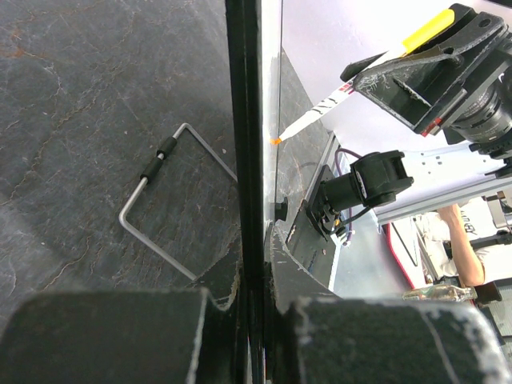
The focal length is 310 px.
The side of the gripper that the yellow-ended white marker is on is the right.
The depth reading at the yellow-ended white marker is 24.4 centimeters.
